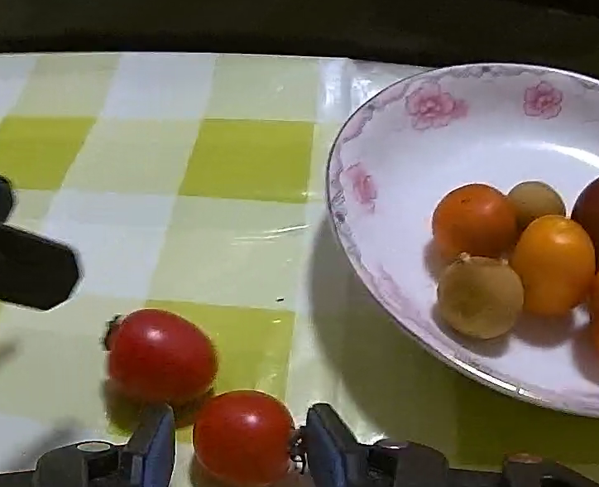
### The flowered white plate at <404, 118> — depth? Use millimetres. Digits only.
261

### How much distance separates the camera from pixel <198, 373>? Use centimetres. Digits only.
18.3

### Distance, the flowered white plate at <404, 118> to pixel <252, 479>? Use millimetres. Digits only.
169

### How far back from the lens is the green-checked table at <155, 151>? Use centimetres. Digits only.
28.3

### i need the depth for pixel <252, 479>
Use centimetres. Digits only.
15.3

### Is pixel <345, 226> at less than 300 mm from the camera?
yes

